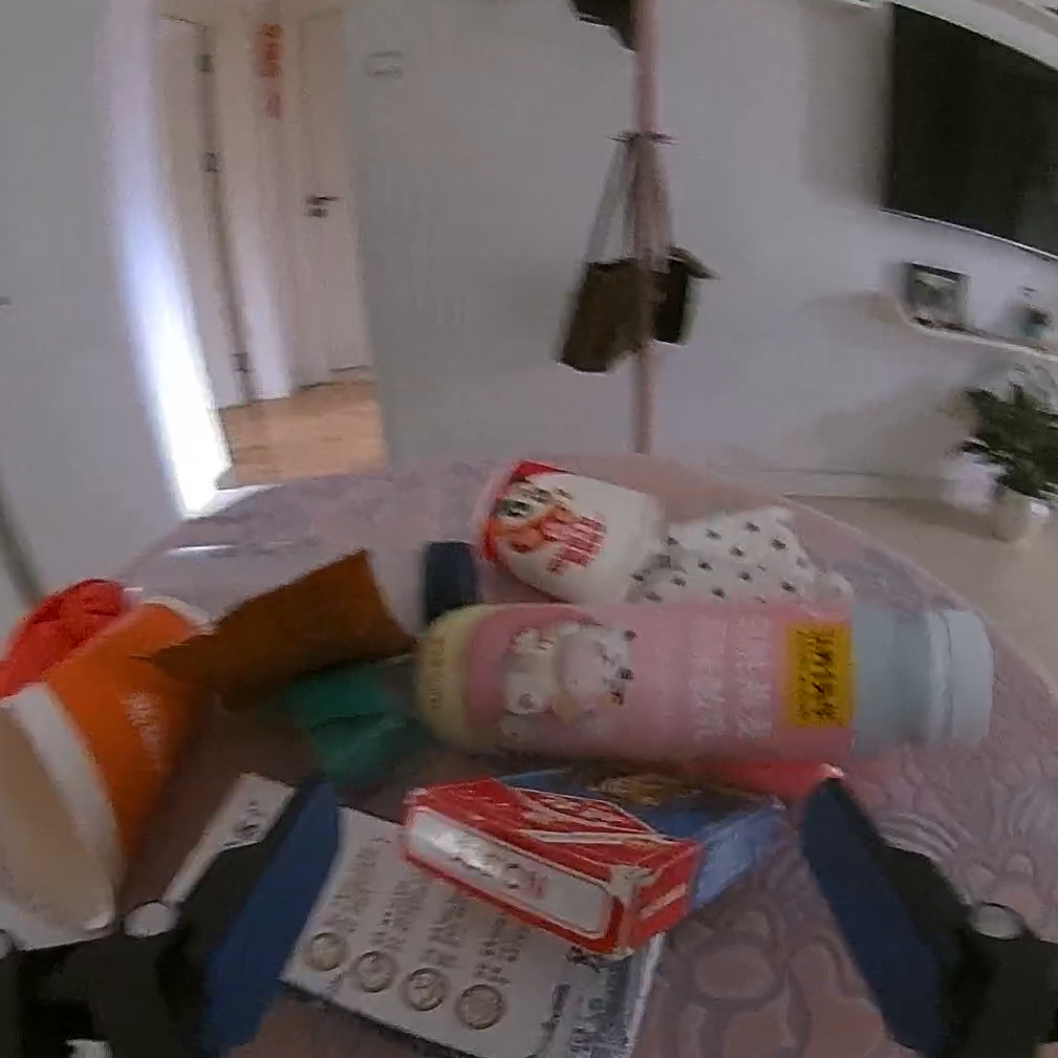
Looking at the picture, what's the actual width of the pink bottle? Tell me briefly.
Something like 4.3 cm.
